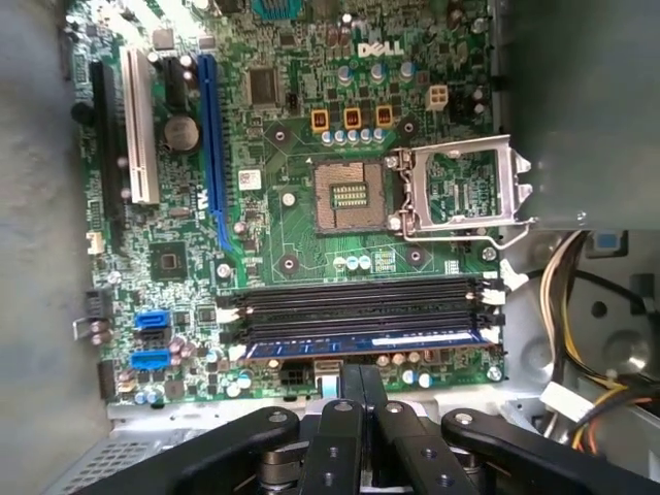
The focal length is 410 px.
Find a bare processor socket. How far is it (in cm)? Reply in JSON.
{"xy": [351, 197], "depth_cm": 23.9}
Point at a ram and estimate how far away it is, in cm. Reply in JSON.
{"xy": [366, 341], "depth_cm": 22.9}
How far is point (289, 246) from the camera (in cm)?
24.2
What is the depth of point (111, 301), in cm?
24.6
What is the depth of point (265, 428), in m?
0.103
